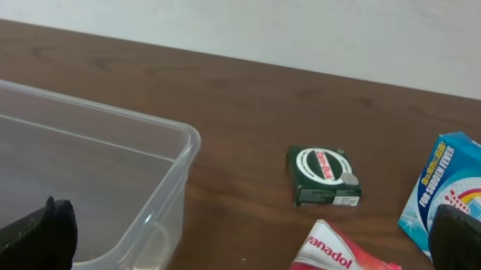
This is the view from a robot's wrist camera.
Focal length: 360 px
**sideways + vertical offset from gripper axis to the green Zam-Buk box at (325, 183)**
Move 68 mm right and 140 mm down.

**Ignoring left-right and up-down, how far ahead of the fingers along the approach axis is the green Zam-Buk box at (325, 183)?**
Something like 203 mm.

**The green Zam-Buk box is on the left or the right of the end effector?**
Right, that's it.

